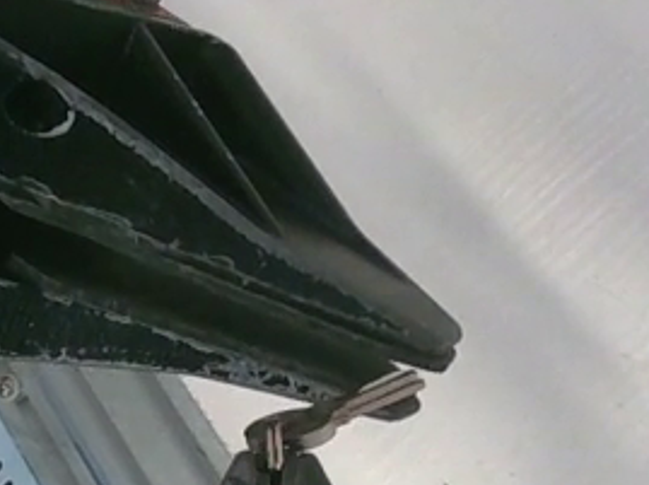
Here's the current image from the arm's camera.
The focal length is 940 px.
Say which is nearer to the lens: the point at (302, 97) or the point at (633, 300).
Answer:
The point at (633, 300).
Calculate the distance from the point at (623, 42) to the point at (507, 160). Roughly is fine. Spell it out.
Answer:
Five centimetres.
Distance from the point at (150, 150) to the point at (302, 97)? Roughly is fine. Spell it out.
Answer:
Twenty-four centimetres.
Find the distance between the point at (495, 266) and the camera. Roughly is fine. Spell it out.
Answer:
Thirty-three centimetres.
